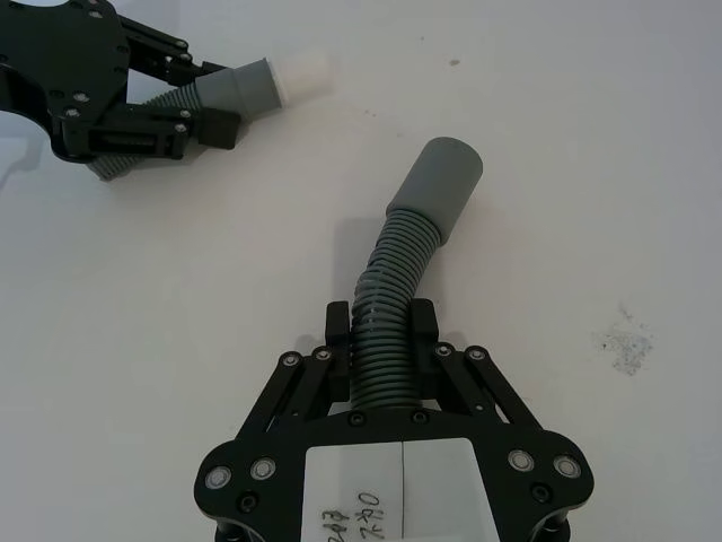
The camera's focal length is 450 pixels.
distance camera pixel [605, 103]
Roughly is fine.
Answer:
The camera is 203 mm from pixel [605, 103].
Can you measure pixel [517, 254] to pixel [313, 462]? Roughly is fine.
Answer:
Approximately 112 mm.
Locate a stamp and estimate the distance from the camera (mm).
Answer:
I can't see the stamp here.
Find a corrugated hose. Give the pixel, then the depth in mm.
Answer:
[396, 265], 166 mm
